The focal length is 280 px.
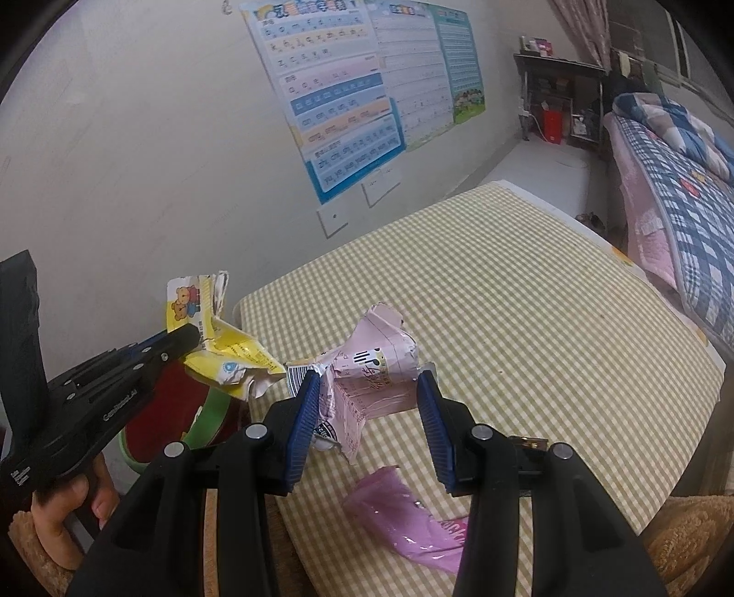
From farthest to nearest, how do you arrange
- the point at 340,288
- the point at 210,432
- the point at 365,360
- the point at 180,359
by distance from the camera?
the point at 340,288 > the point at 210,432 > the point at 180,359 > the point at 365,360

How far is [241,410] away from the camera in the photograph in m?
0.30

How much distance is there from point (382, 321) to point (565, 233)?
387mm

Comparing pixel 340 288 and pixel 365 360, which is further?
pixel 340 288

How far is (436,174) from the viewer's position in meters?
1.04

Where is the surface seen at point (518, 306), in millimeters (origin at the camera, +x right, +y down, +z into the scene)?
(174, -4, 293)

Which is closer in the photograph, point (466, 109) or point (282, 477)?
point (282, 477)

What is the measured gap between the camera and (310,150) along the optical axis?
601 millimetres

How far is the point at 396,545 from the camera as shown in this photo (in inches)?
5.75

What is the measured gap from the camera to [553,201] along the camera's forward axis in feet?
3.71

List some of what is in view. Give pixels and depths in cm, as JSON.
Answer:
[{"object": "crumpled pink wrapper", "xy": [372, 367], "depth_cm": 11.9}, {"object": "pink bag", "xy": [404, 519], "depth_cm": 15.8}]

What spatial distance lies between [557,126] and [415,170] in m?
1.70

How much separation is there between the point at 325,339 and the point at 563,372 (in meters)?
0.27

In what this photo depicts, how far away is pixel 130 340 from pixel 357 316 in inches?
19.84

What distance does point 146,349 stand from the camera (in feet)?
0.44

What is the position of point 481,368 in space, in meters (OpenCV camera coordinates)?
(0.113, 0.058, 0.261)

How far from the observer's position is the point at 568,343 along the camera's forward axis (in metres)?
0.25

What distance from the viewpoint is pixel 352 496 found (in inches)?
7.42
